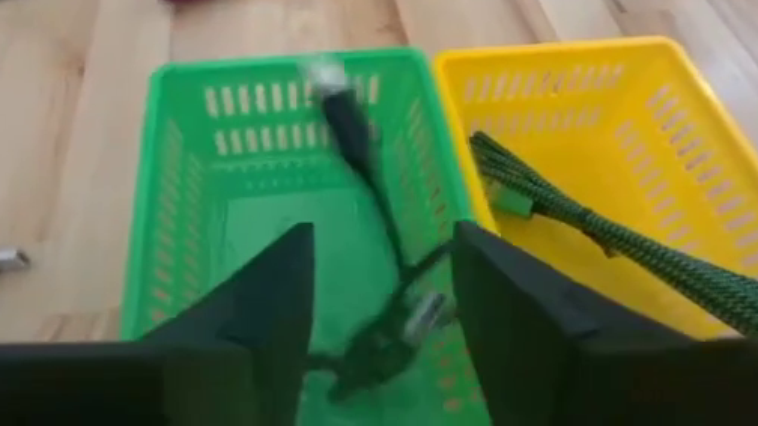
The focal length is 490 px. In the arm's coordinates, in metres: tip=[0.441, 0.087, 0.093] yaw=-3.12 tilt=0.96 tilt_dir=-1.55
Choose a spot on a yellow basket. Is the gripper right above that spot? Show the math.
Yellow basket: pixel (603, 109)
Spot straight below the gripper: (366, 341)
Gap right in the image ≈ 0.118 m
Gap up in the image ≈ 0.108 m
Image right, in the arm's axes = (cos(yaw), sin(yaw)) = (cos(-3.12), sin(-3.12)) = (-1.000, -0.022)
Image up, in the arm's axes = (-sin(yaw), cos(yaw)) = (0.022, -1.000)
Move = gap right × image right + gap up × image up = 0.118 × (-1.000, -0.022) + 0.108 × (0.022, -1.000) = (-0.116, -0.111) m
Target = tip + move = (0.441, 0.087) + (-0.116, -0.111) = (0.325, -0.024) m
Distance to move = √((-0.116)² + (-0.111)²) = 0.161 m
Lined up (within 0.02 m)? 0.161 ≥ 0.02, so no
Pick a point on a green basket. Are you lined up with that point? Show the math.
Green basket: pixel (242, 175)
Spot straight below the gripper: (366, 341)
Gap right in the image ≈ -0.056 m
Gap up in the image ≈ 0.077 m
Image right, in the arm's axes = (cos(yaw), sin(yaw)) = (cos(-3.12), sin(-3.12)) = (-1.000, -0.022)
Image up, in the arm's axes = (-sin(yaw), cos(yaw)) = (0.022, -1.000)
Move = gap right × image right + gap up × image up = -0.056 × (-1.000, -0.022) + 0.077 × (0.022, -1.000) = (0.058, -0.076) m
Target = tip + move = (0.441, 0.087) + (0.058, -0.076) = (0.499, 0.011) m
Distance to move = √(0.058² + (-0.076)²) = 0.096 m
Lined up (within 0.02 m)? 0.096 ≥ 0.02, so no
